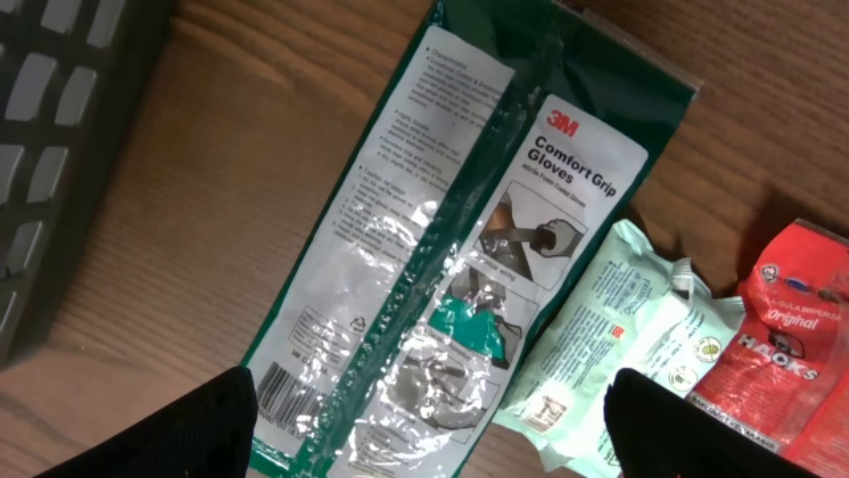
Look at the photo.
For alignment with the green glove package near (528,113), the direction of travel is right.
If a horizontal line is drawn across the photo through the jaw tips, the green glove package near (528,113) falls above it.
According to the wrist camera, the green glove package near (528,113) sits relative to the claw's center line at 3.5 cm up.
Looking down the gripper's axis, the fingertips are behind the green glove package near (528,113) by 14.6 cm.
